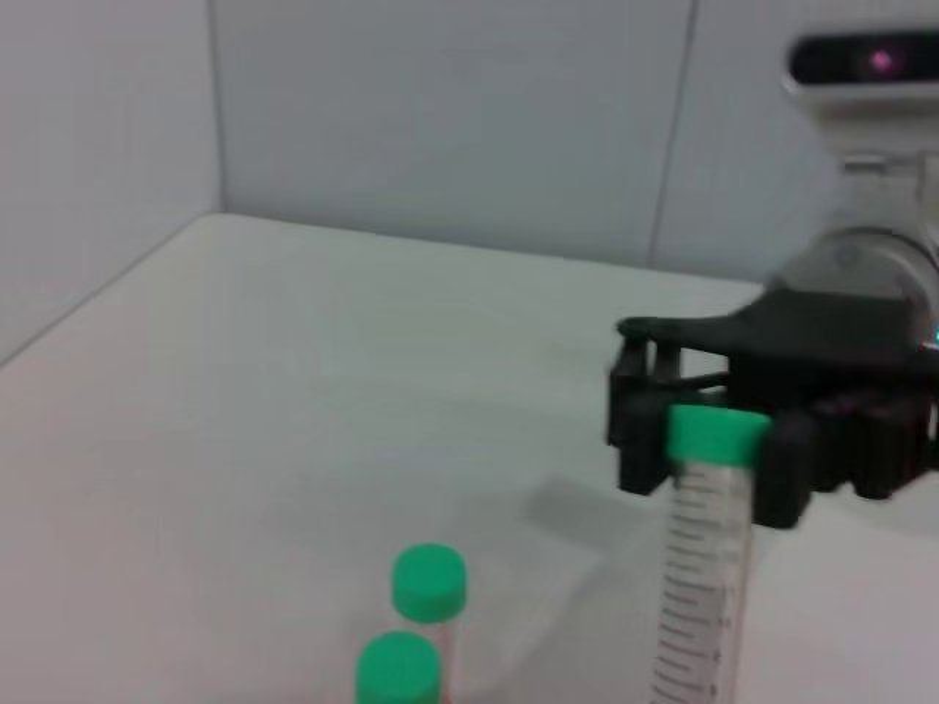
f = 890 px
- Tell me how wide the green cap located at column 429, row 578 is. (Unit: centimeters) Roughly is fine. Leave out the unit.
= 2
